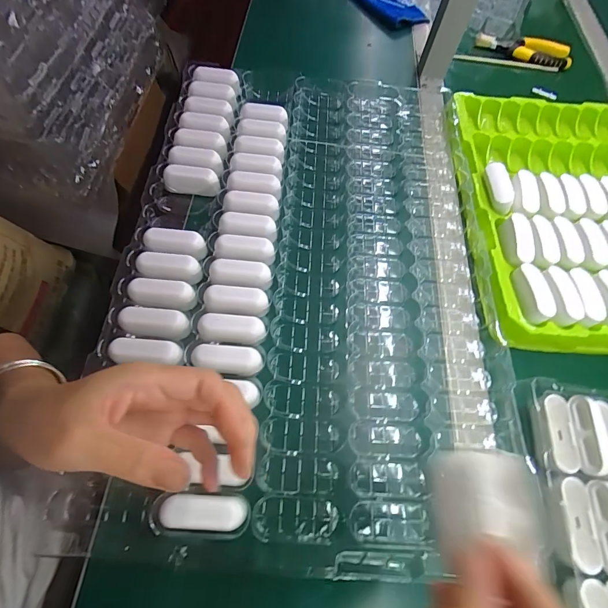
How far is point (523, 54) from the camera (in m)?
0.62
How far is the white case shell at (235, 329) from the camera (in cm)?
33.0
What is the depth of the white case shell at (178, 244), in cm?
36.9
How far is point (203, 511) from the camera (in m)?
0.26
